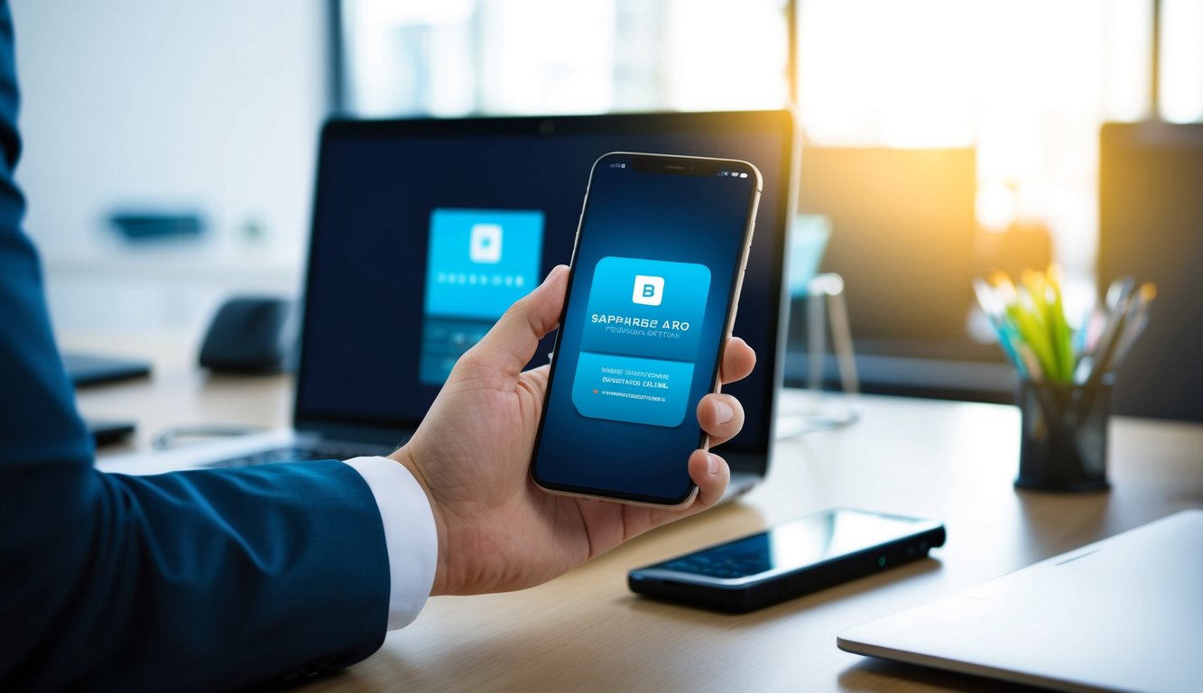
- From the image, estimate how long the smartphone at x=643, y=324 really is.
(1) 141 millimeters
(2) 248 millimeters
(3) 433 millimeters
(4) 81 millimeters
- 1
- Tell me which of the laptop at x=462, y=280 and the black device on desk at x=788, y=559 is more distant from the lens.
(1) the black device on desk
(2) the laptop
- 2
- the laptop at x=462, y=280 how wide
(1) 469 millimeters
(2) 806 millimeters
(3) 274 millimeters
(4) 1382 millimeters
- 3
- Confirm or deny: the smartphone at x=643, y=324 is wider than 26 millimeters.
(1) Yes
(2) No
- 1
